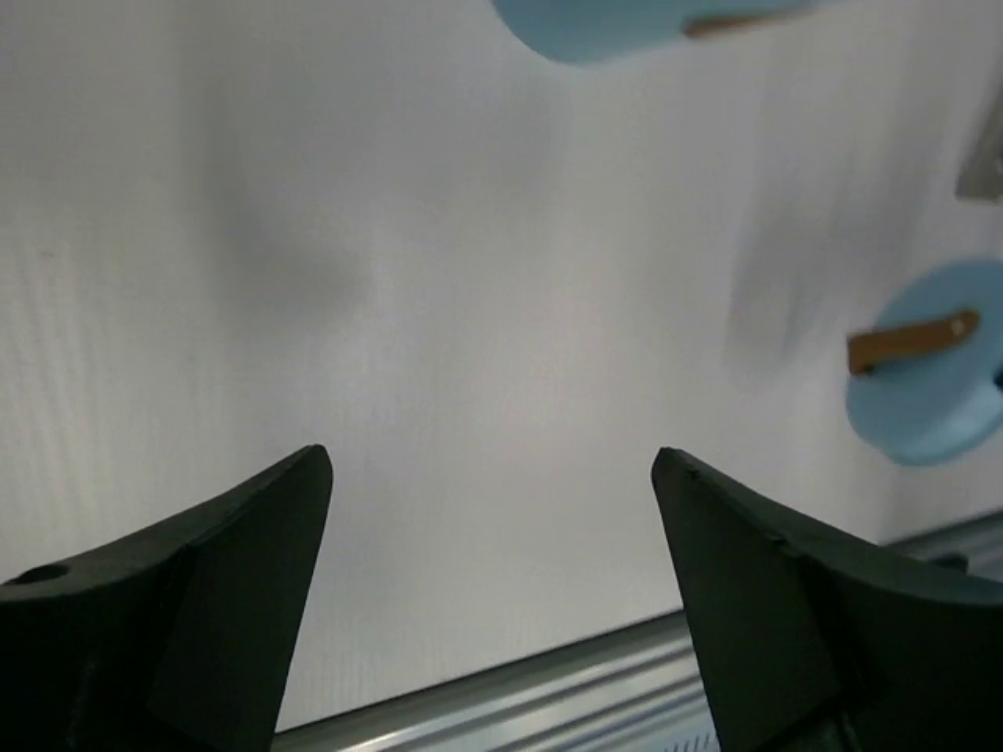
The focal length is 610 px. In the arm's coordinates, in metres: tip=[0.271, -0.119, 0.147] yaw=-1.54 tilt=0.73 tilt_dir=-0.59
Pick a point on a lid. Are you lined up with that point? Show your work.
Lid: at (933, 368)
Where the gripper would land if lowered vertically: (354, 343)
Gap right in the image: about 0.224 m
Gap up in the image: about -0.007 m
Image right, in the arm's axes = (cos(yaw), sin(yaw)) = (cos(-1.54), sin(-1.54)) = (0.031, -1.000)
Image up, in the arm's axes = (-sin(yaw), cos(yaw)) = (1.000, 0.031)
Move = gap right * image right + gap up * image up = 0.224 * (0.031, -1.000) + (-0.007) * (1.000, 0.031) = (0.000, -0.224) m
Target = tip + move = (0.271, -0.119) + (0.000, -0.224) = (0.271, -0.343) m
Length of the move = sqrt(0.000^2 + (-0.224)^2) = 0.224 m
Lined up (within 0.02 m)? 0.224 >= 0.02, so no
